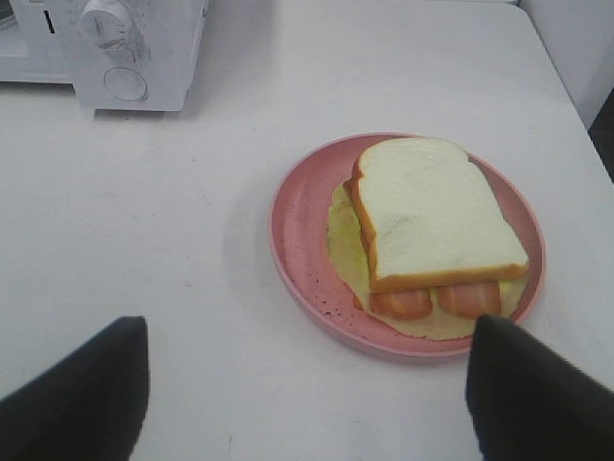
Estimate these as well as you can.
**Who's closer to the camera, the point at (22, 136) or the sandwich at (433, 217)?**
the sandwich at (433, 217)

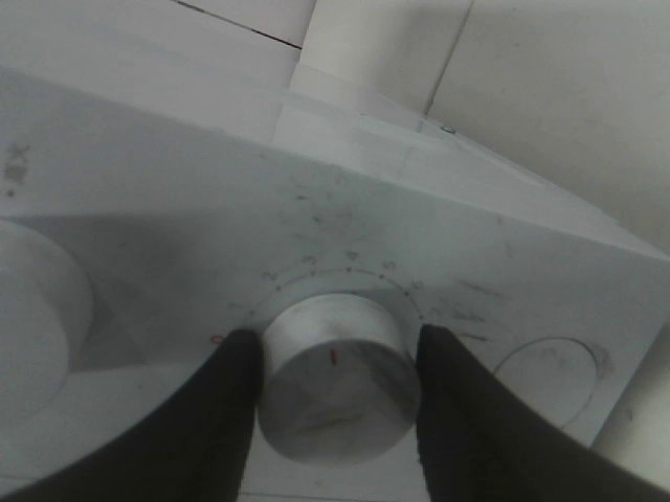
**Who's closer to the camera, the knob at (332, 392) or the point at (513, 47)?**
the knob at (332, 392)

